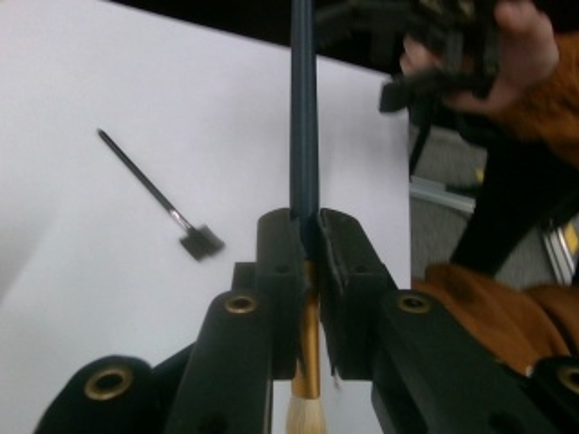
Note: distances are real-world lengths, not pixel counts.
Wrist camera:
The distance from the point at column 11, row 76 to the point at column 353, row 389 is 408mm.
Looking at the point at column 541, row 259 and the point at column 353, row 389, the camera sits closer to the point at column 353, row 389.
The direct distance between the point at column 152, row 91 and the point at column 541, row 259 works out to 1435mm.
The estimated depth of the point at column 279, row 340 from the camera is 75mm.
